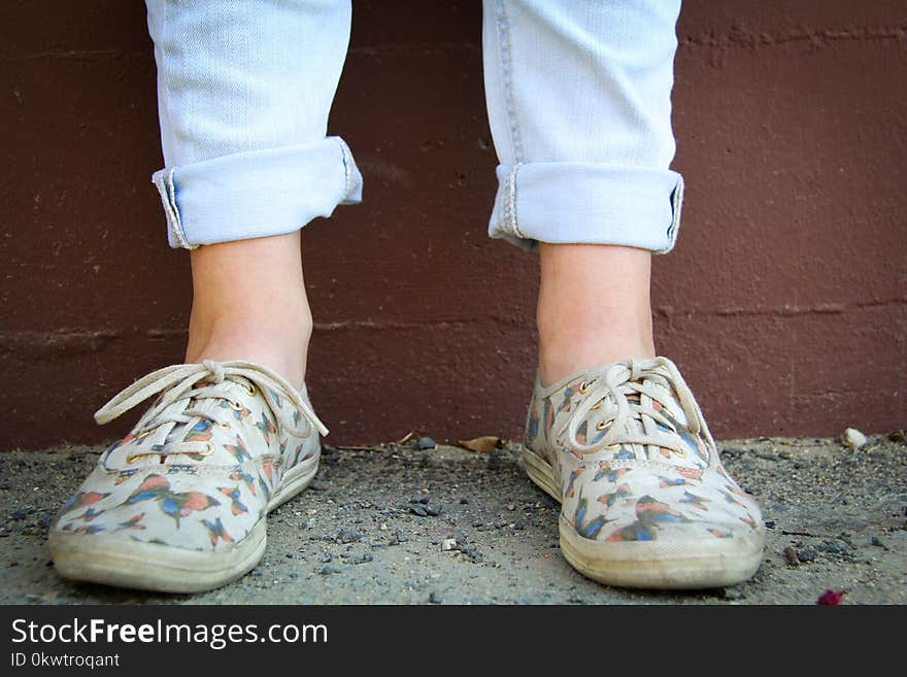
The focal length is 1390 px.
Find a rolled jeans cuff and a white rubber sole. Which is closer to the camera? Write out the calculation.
Rolled jeans cuff: at (257, 192), depth ≈ 76.8 cm
White rubber sole: at (170, 560), depth ≈ 66.3 cm
Depths: 66.3 < 76.8
Answer: white rubber sole
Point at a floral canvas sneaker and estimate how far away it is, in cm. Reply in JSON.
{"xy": [190, 479], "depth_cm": 70.4}
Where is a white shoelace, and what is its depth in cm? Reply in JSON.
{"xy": [186, 393], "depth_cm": 75.4}
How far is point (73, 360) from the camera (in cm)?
97.6
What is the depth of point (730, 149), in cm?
96.4
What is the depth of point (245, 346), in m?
0.782
